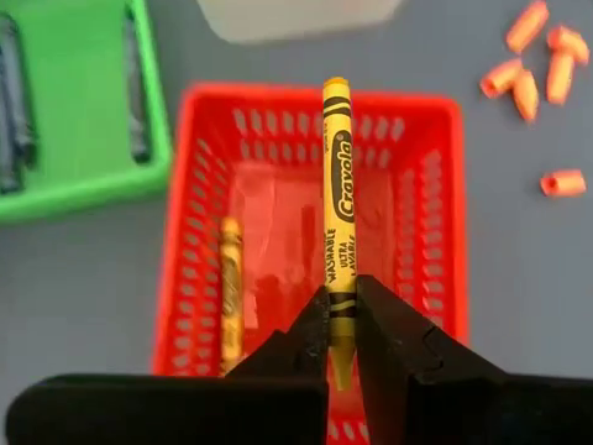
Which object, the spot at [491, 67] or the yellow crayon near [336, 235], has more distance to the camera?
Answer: The spot at [491, 67]
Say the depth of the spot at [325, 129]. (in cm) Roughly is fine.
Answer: 11 cm
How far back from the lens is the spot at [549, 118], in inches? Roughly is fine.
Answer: 9 in
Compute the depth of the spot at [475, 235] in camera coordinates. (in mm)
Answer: 211 mm
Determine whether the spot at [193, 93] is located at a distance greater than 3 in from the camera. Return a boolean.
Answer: True
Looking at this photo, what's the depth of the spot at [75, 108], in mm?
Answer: 215 mm
